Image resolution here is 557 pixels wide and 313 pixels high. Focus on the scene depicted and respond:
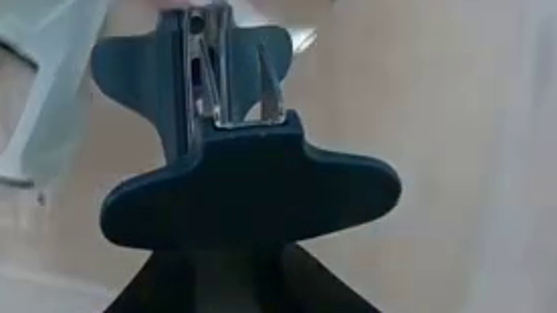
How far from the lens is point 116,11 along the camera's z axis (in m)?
0.168

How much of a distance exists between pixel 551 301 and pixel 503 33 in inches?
3.00

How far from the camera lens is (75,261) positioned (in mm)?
165

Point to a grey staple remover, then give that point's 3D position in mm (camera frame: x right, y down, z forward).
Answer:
(39, 13), at (-56, -34, 147)

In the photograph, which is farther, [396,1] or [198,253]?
[396,1]

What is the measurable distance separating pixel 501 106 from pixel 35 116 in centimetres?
12.7

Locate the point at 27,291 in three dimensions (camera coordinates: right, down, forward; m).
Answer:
(-0.065, 0.035, 0.161)

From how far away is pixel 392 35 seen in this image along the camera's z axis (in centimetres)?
18.7

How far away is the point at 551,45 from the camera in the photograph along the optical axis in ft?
0.652

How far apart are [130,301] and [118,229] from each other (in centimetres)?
1.4

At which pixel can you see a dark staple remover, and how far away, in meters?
(208, 89), 0.104 meters

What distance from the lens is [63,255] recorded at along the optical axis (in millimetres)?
164

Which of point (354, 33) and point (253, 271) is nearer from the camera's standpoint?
point (253, 271)

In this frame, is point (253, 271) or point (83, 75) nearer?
point (253, 271)

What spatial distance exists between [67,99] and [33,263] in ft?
0.145

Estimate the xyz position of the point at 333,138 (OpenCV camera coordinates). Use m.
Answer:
(0.014, -0.005, 0.182)

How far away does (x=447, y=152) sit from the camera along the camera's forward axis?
191 millimetres

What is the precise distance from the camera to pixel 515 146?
0.642ft

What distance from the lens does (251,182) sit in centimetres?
8.8
